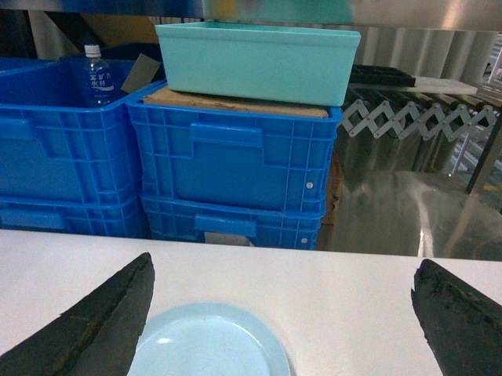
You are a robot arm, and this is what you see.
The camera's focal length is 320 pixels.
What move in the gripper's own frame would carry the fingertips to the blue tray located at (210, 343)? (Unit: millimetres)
left: 62; down: 253; forward: 145
